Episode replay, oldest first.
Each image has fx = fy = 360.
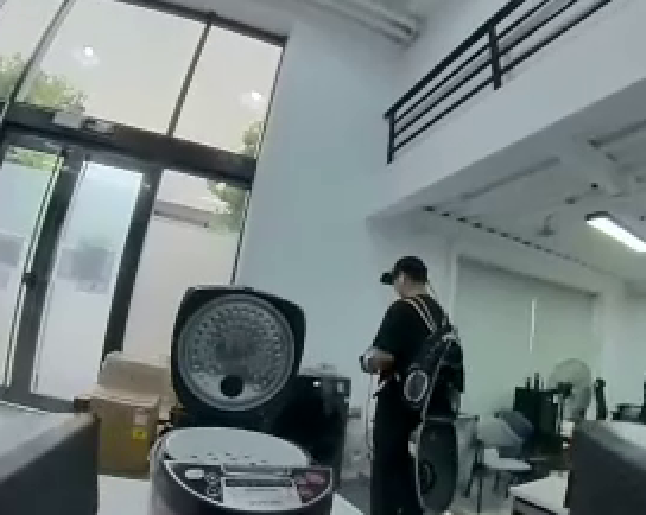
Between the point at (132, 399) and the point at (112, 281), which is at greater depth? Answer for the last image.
the point at (112, 281)
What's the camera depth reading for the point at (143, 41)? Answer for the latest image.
about 3.31 metres
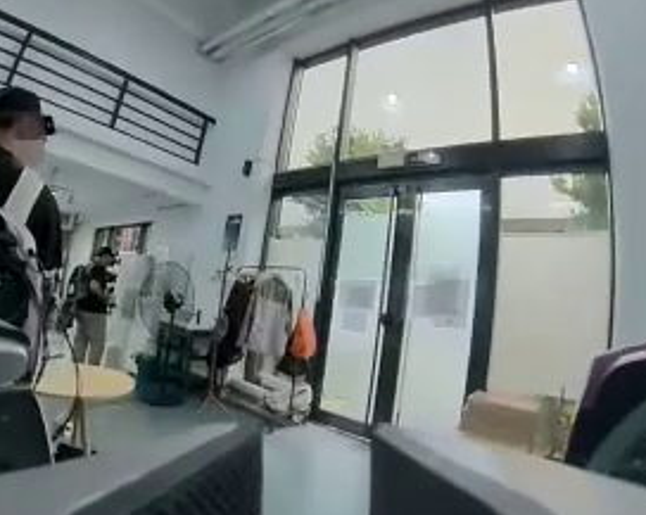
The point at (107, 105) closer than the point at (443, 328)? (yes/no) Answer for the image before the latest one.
no
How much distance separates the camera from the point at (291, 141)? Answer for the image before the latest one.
about 3.50 metres
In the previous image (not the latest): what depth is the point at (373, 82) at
about 3.89 metres
